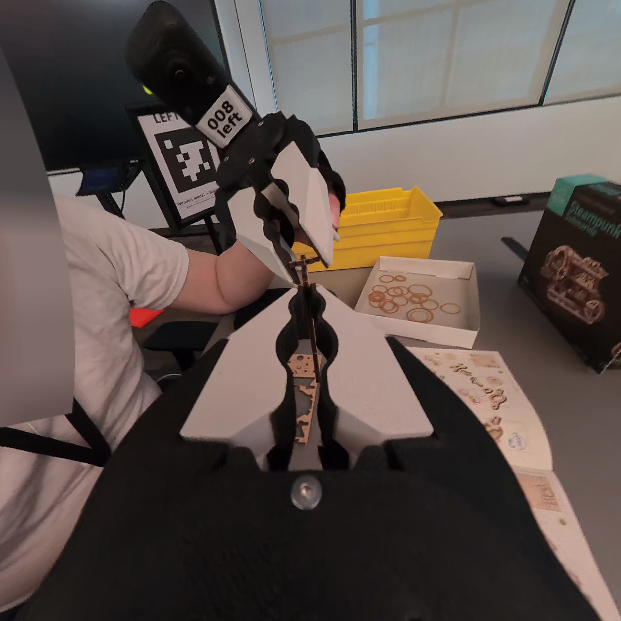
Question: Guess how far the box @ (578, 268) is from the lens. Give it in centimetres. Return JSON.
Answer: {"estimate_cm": 32.4}

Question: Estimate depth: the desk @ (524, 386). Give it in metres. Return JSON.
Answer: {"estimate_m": 0.309}

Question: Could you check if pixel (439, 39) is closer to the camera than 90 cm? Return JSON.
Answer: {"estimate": false}

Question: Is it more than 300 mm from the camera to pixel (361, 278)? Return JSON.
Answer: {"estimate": true}

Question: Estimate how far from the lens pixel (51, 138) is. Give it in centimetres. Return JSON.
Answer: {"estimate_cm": 133.3}

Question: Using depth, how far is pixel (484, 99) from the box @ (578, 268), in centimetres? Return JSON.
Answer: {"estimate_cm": 286.1}

